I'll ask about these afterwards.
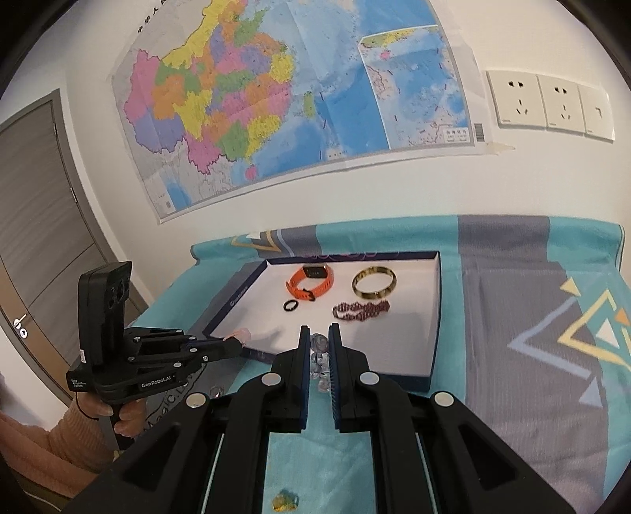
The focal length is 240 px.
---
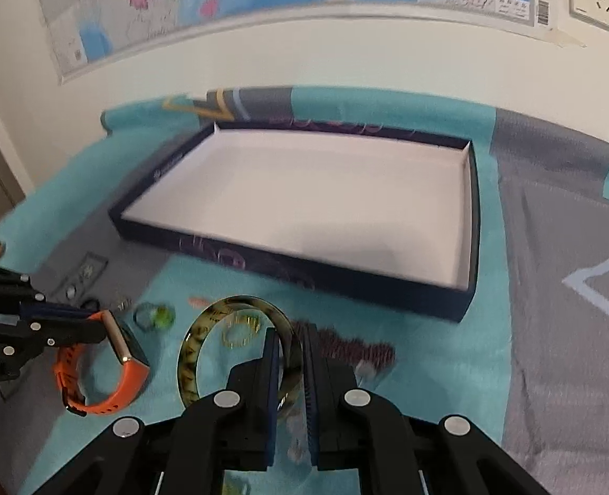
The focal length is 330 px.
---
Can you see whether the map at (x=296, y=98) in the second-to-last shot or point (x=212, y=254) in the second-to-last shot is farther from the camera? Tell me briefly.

Point (x=212, y=254) in the second-to-last shot.

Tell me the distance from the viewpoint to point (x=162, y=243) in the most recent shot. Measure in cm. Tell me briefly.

24.7 cm.

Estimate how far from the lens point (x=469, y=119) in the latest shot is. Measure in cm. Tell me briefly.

Roughly 31.5 cm from the viewpoint.

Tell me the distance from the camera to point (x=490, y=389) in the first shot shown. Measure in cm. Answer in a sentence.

It's about 15.7 cm away.

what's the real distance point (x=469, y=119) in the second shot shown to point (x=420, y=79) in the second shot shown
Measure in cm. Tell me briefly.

7.4 cm or so.

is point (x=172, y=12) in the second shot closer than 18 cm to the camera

No

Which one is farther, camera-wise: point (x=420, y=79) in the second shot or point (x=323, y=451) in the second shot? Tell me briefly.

point (x=420, y=79) in the second shot

